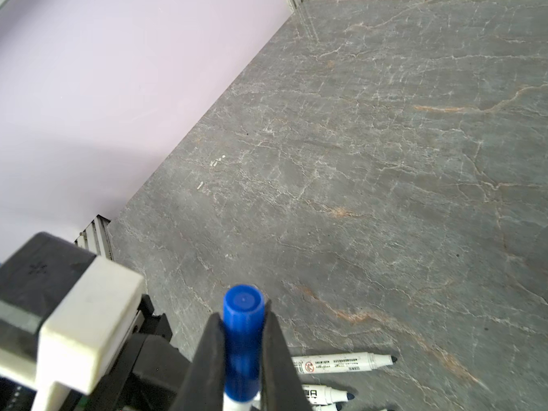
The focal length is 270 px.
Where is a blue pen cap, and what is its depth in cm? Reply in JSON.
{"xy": [244, 302], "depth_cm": 8.5}
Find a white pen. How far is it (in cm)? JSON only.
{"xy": [352, 361], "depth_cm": 25.2}
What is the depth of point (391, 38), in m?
0.448
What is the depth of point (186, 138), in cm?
63.7
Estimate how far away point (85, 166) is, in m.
0.608
